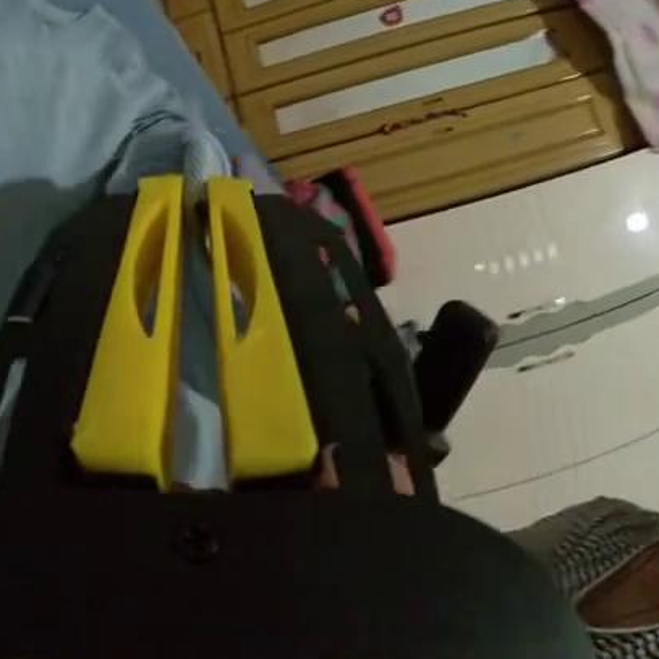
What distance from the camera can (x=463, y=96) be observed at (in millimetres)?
1661

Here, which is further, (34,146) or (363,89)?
(363,89)

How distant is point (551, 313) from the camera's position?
162.7cm

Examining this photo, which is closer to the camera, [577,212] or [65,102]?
[65,102]

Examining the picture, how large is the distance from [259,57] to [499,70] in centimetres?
102.4

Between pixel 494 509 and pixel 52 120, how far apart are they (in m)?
1.819

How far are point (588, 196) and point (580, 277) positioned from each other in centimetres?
29.9

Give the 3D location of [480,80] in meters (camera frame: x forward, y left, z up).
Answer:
(1.651, -0.664, 0.938)

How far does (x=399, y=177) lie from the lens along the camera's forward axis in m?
1.690

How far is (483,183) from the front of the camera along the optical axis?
1.671 metres

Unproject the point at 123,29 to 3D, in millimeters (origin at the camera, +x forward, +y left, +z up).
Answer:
(392, 217, 328)

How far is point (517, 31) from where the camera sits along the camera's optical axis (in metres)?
1.628

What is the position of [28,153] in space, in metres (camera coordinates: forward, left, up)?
(0.246, 0.203, 0.113)

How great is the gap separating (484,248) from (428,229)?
220 millimetres

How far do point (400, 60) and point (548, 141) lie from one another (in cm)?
67.9

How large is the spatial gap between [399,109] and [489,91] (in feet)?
1.276

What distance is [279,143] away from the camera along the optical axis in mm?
1711

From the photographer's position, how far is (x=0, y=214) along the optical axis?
22.0 centimetres

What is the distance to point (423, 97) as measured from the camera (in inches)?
65.76

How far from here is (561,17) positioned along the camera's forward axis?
5.260ft
